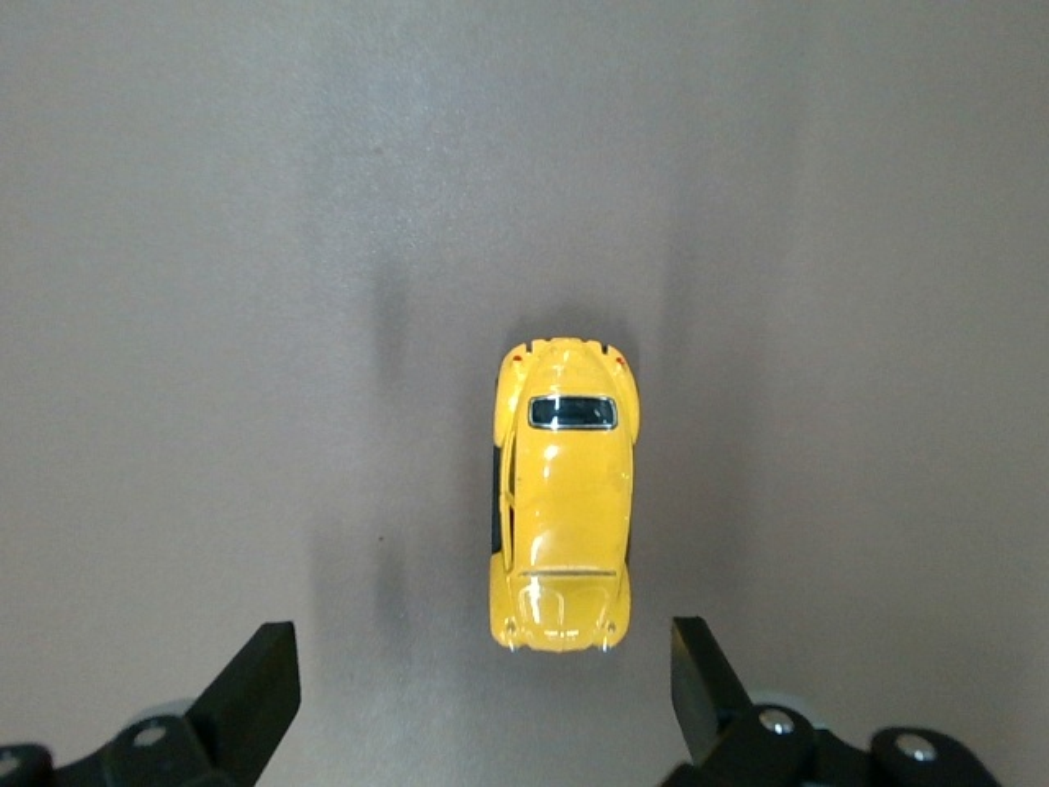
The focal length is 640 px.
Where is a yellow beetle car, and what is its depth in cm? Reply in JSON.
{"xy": [566, 392], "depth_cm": 19.6}
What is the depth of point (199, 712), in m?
0.113
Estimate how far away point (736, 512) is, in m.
0.234
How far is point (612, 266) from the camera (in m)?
0.219
